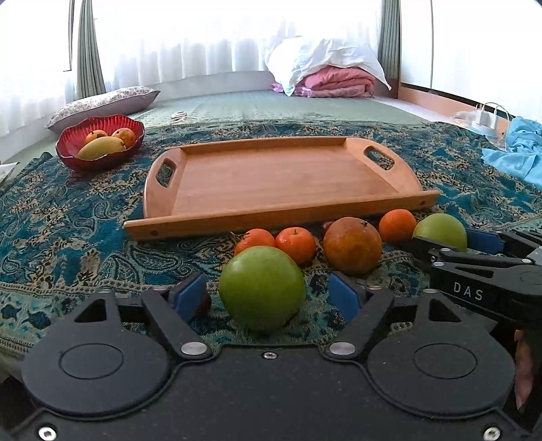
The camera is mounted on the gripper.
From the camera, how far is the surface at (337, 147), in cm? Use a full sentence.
The surface at (337, 147) appears at a camera distance of 46.7 cm.
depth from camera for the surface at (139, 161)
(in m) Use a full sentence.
The surface at (139, 161) sits 0.441 m from the camera.
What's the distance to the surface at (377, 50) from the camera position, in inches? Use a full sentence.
The distance between the lens and the surface at (377, 50) is 59.2 in.
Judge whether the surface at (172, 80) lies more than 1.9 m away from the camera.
No.
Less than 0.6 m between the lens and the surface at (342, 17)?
No.
